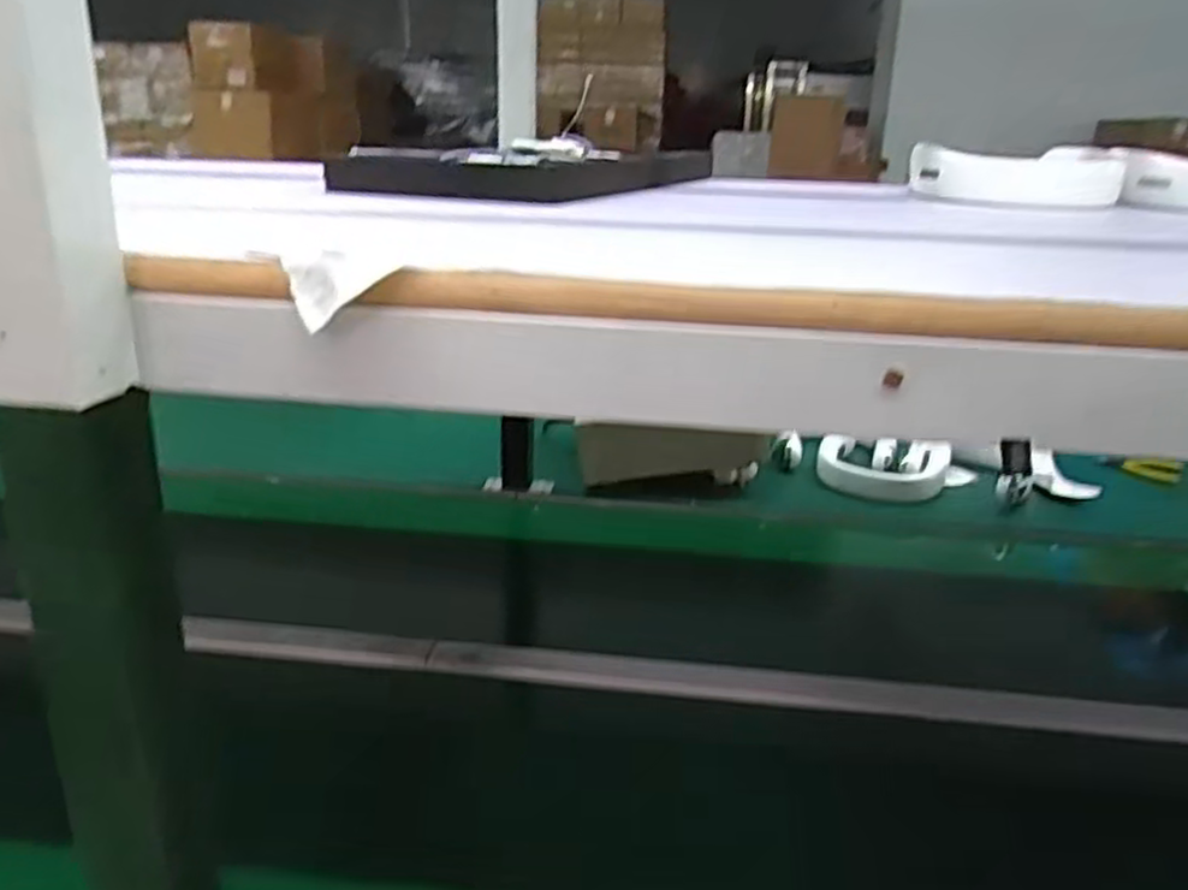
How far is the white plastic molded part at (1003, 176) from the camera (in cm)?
90.0
